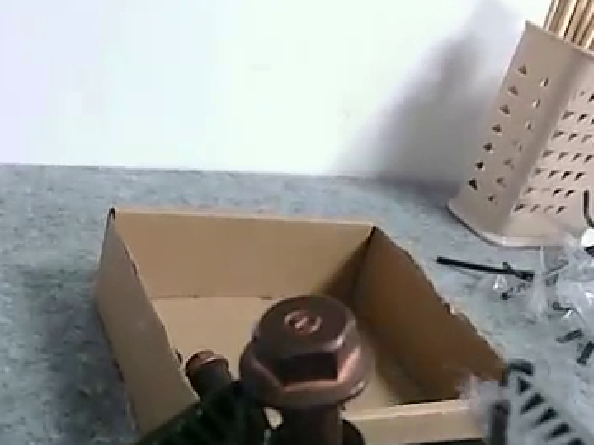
In camera coordinates, the perforated beige holder @ (583,127) has a depth of 56.0cm.
The distance from the camera to the spot at (132,86) is 48.3cm.
In terms of distance to the camera, between the spot at (230,427) and the spot at (258,289) the larger belongs to the spot at (258,289).
When the spot at (174,78) and the spot at (75,391) are compared by distance to the camera, the closer is the spot at (75,391).
Of the spot at (487,14) and the spot at (131,137), the one nearer the lens is the spot at (131,137).
